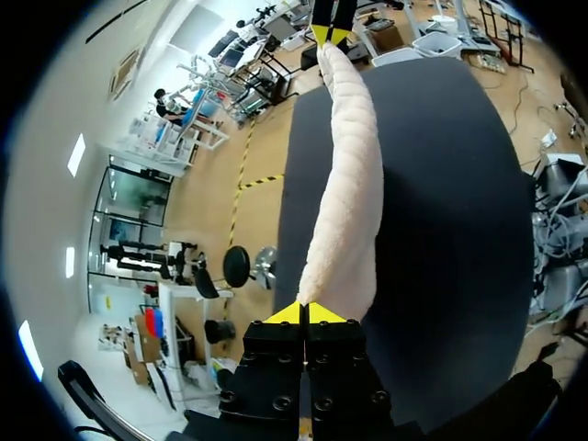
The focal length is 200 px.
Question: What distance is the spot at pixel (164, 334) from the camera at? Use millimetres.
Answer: 1105 millimetres

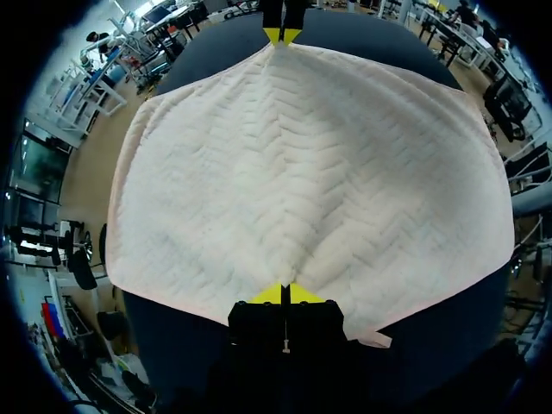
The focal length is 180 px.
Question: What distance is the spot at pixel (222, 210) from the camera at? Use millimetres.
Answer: 171 millimetres

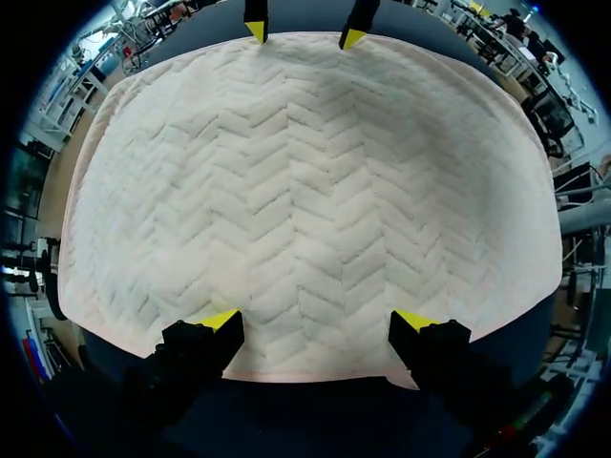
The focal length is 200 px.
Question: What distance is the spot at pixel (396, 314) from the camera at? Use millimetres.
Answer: 99 millimetres

